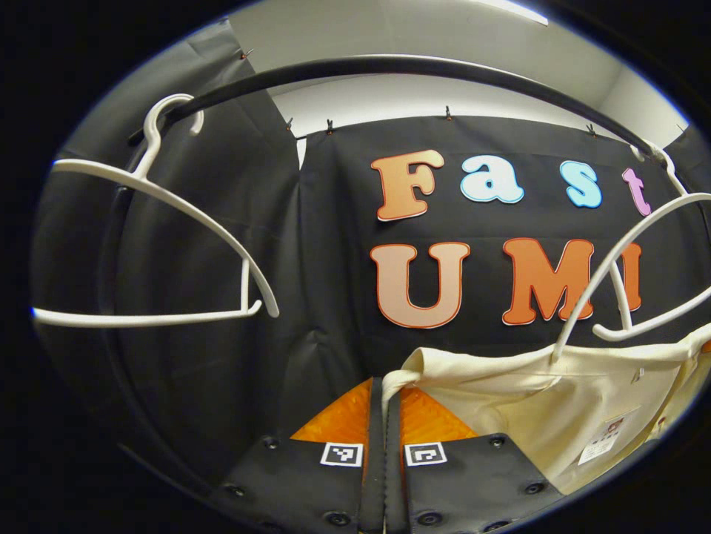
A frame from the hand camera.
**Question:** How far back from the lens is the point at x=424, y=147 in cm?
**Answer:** 81.7

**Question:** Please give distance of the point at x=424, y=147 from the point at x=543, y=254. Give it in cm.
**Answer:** 64.4

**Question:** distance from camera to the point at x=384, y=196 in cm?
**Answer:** 81.7

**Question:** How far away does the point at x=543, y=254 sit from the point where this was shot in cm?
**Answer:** 56.7

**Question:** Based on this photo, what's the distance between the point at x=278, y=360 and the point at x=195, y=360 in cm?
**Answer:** 31.3

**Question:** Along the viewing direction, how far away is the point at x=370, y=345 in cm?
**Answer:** 80.6

